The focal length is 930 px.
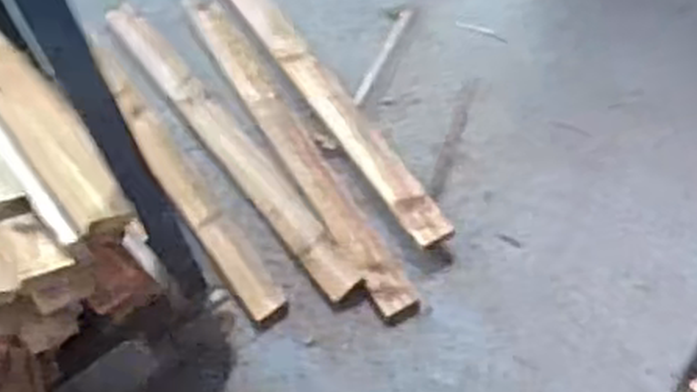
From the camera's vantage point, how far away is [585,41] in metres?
1.413

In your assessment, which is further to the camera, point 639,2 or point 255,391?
point 639,2

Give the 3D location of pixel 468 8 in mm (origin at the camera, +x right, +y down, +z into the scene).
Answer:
(182, -286, 1457)

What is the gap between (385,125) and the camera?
1.324 m

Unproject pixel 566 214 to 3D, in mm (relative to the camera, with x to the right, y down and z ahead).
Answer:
(289, 25, 1256)

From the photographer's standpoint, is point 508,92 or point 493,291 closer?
point 493,291

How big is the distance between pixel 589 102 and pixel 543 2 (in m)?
0.199

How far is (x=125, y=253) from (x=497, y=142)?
60.9 cm

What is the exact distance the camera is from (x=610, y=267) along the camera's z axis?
1220mm

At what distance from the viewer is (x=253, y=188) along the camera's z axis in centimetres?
130.4

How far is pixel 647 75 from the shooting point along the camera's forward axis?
4.481ft

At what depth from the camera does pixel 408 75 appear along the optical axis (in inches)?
54.39

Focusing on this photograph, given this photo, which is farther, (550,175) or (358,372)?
(550,175)

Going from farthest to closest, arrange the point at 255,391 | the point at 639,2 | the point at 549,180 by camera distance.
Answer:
the point at 639,2
the point at 549,180
the point at 255,391

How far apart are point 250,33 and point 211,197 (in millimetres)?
276

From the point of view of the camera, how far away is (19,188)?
0.852m

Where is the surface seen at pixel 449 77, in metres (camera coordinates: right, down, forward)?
(0.147, -0.173, 1.388)

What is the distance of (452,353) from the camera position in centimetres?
117.4

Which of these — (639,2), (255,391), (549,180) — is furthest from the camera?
(639,2)

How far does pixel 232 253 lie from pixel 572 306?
450 millimetres

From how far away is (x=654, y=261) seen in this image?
4.003 ft

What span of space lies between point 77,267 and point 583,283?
0.663 metres

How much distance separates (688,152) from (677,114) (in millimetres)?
67
